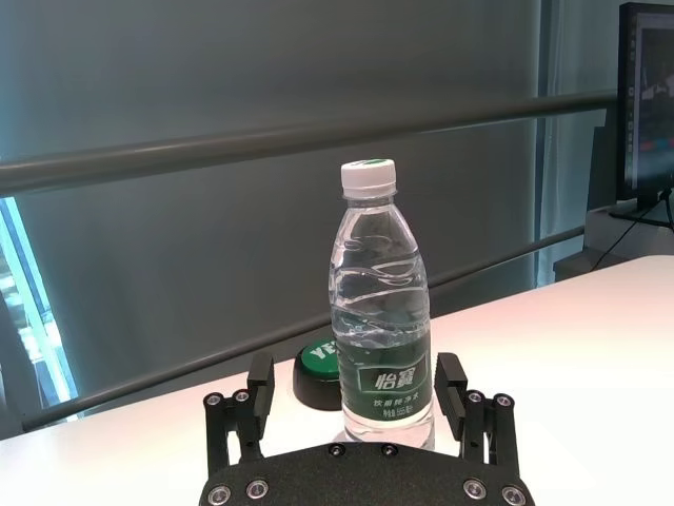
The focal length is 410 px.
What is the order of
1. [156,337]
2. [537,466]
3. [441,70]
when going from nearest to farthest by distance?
1. [537,466]
2. [156,337]
3. [441,70]

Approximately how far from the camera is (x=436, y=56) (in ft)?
3.441

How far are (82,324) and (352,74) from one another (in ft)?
2.586

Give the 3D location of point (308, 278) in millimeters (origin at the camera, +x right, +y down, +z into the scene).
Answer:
(-63, 66, 1027)

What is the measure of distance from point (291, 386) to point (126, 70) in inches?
25.97

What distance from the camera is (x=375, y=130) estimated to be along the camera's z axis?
0.739m

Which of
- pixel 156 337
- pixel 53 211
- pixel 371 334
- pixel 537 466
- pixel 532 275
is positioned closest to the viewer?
pixel 371 334

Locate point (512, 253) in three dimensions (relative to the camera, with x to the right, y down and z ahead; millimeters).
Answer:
(476, 3, 1095)

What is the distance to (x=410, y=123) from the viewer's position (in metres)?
0.786

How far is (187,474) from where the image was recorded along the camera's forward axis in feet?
1.052

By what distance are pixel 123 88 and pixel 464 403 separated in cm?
82.0

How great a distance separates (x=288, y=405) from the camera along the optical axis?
0.389 meters

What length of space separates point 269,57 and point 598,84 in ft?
3.823

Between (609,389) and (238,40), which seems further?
(238,40)

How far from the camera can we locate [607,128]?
1113 millimetres

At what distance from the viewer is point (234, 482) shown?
96 millimetres

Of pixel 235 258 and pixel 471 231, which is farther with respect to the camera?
pixel 471 231

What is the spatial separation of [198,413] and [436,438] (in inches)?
8.62

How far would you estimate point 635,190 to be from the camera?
0.845 meters

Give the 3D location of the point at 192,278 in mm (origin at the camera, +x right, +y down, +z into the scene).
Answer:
(-306, 57, 893)

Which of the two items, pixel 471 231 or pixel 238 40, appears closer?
pixel 238 40

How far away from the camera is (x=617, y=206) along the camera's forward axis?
3.671 feet

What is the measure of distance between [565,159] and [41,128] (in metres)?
1.418
